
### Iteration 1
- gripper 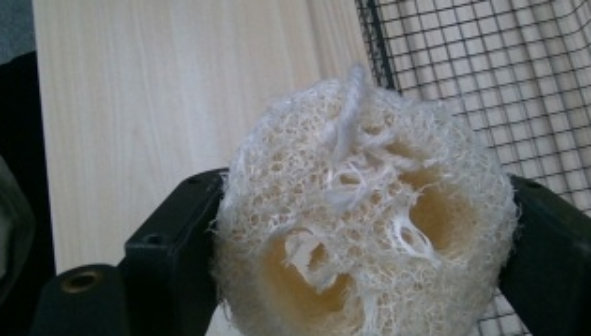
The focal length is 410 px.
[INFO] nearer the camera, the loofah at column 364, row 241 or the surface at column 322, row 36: loofah at column 364, row 241

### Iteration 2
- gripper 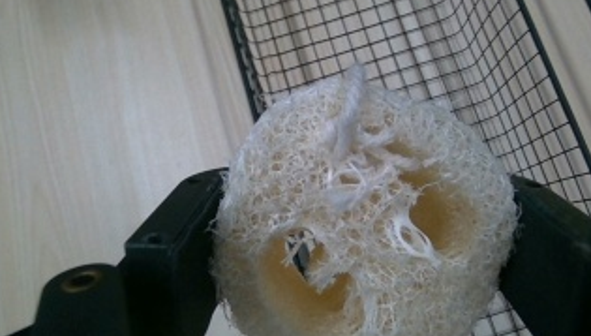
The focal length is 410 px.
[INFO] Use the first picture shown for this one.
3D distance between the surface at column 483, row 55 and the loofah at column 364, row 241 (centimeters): 26
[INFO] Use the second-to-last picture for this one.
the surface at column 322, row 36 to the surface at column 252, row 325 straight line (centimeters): 25
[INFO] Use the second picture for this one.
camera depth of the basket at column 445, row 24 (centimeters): 28
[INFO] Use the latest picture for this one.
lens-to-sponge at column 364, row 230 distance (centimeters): 6
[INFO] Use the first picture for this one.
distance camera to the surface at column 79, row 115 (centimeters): 30
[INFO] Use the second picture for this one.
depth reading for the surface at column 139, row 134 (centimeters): 29
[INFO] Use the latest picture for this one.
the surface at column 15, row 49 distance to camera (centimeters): 31
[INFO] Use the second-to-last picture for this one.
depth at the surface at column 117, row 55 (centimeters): 31
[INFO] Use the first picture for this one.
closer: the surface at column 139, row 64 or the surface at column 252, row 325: surface at column 252, row 325
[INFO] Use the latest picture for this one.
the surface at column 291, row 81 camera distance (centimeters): 29
